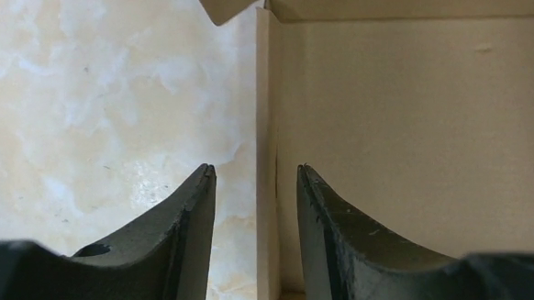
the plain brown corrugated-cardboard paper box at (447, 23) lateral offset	8 cm to the right
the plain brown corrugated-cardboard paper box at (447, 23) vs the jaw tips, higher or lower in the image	higher
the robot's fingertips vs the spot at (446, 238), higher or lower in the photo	higher
